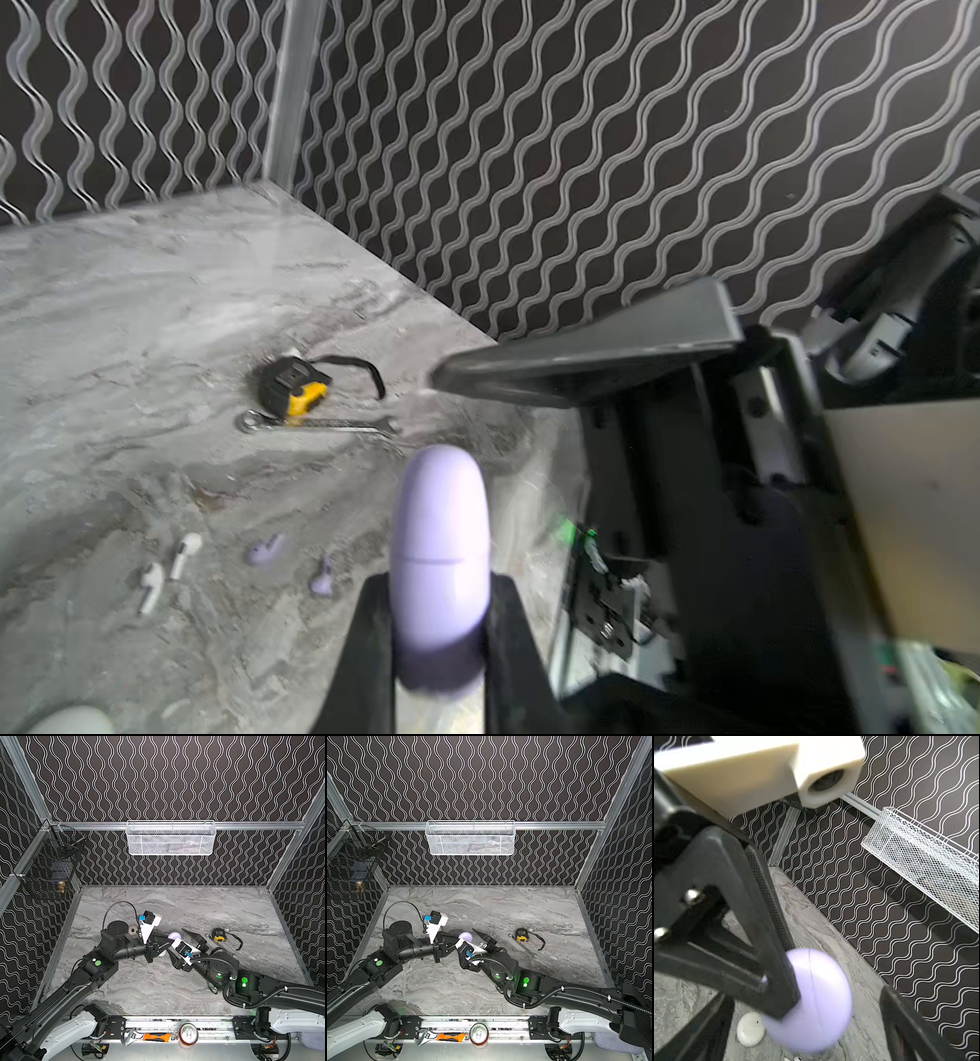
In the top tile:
[INFO] measured depth of the closed lilac case at column 443, row 518 (inches): 3
